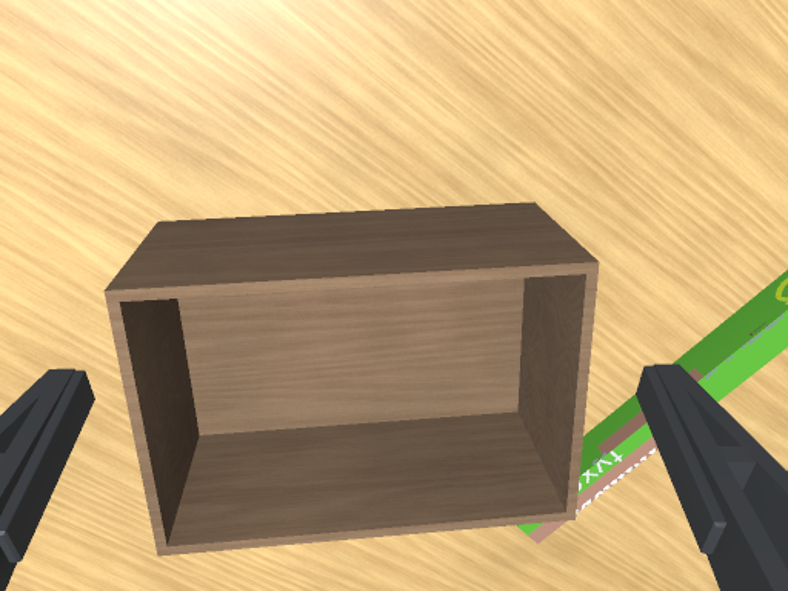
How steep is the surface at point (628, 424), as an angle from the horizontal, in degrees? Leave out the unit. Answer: 89
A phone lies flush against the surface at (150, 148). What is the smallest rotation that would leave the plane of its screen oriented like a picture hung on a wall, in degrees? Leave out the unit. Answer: 90
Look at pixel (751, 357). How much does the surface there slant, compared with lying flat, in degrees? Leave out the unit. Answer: 0
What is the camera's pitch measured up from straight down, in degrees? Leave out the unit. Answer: 23
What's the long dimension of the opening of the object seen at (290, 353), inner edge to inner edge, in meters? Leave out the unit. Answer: 0.102
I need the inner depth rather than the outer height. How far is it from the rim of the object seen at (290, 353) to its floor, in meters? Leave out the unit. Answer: 0.049
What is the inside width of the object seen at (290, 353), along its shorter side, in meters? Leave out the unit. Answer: 0.067
